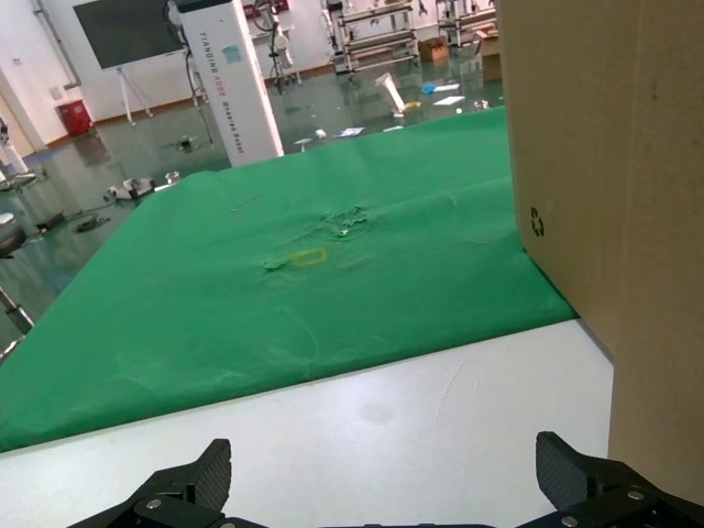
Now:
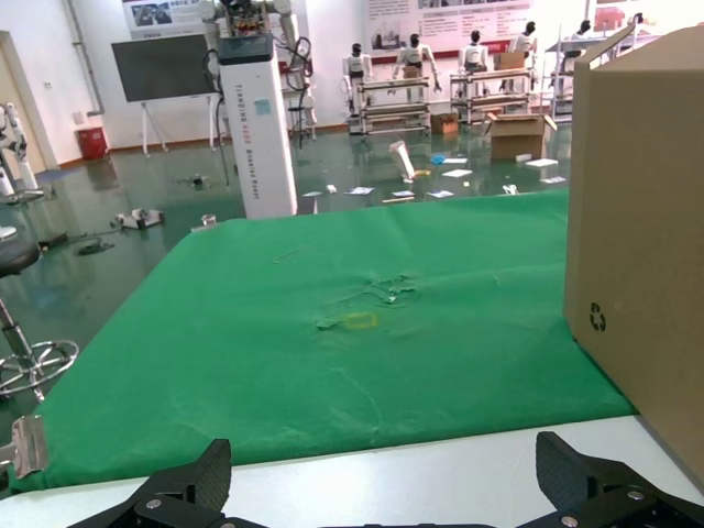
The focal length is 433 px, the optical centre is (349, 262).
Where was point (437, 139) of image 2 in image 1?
[427, 67]
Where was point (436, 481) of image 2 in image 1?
[364, 405]
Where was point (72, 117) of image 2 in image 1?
[49, 92]
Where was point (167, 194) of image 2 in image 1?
[159, 160]
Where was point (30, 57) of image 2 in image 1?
out of view
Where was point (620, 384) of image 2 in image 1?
[562, 289]
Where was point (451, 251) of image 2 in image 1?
[411, 176]
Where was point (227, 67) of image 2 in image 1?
[187, 15]
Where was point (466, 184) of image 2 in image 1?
[459, 111]
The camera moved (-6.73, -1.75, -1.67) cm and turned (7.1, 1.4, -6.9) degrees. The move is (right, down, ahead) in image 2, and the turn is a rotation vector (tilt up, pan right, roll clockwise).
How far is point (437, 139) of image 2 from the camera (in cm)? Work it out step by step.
In image 1: (427, 67)
Lens distortion: small
Without the rotation = (427, 67) rotated by (-7.1, -1.4, 6.9) degrees = (432, 138)
Shift in x = 432 - 437 = -5 px, too small to triangulate
Depth by eye ≈ 580.9 cm
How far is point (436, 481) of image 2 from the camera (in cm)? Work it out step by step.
In image 1: (364, 405)
Lens distortion: small
Without the rotation = (364, 405) rotated by (-7.1, -1.4, 6.9) degrees = (332, 467)
Shift in x = 332 - 436 = -104 px
Pixels from centre = 332 - 349 = -17 px
Depth = (focal length · move right - pixels from centre · move ahead) / shift = (433 · (-6.73) - (-17) · (-1.67)) / (-104) = (-2914.09 - 28.39) / (-104) = -2942.48 / (-104) = 28.3 cm
